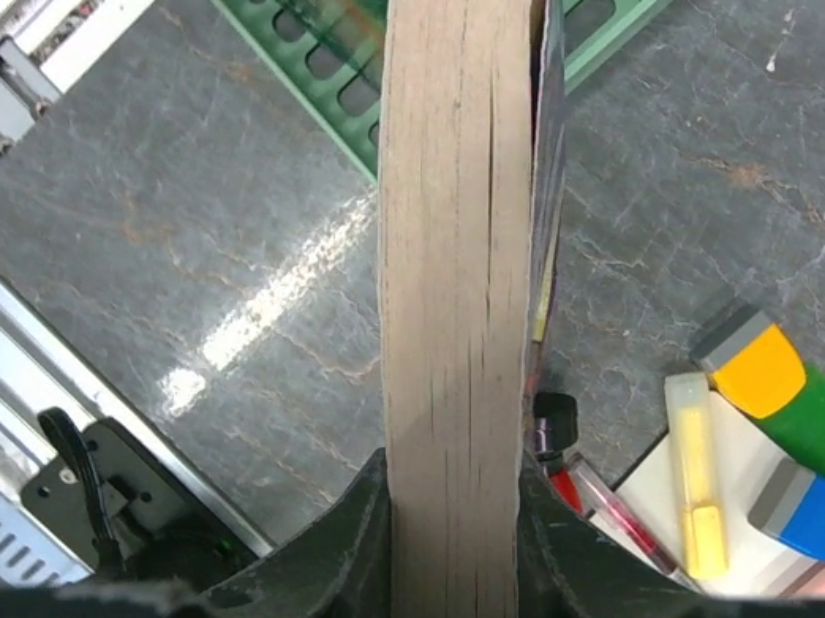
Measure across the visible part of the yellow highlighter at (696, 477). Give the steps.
Real span ≈ 11.7 cm
Edges: (685, 373), (707, 579)
Span in the image = √((707 − 685)² + (579 − 373)²) = 207 px
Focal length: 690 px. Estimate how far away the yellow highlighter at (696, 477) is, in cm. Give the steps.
Depth = focal length × real span ÷ span in the image = 690 × 11.7 ÷ 207 = 39.0 cm
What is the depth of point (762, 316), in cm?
35.9
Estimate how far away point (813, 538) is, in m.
0.374
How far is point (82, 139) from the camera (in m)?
0.349
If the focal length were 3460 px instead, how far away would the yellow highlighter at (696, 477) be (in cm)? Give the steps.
Depth = focal length × real span ÷ span in the image = 3460 × 11.7 ÷ 207 = 195.6 cm
